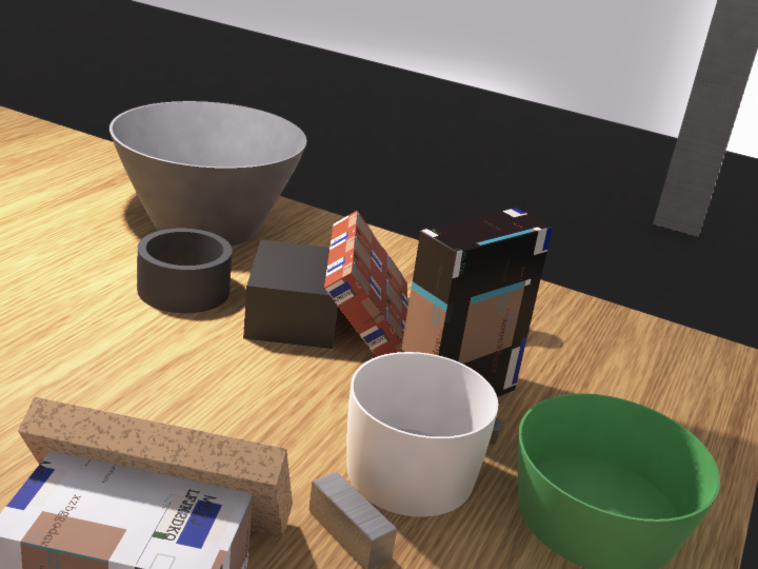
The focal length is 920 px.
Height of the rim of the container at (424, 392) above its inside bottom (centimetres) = 7.2
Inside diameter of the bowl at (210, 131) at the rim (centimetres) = 20.9
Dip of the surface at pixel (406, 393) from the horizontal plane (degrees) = 86
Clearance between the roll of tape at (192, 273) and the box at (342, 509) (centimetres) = 29.1
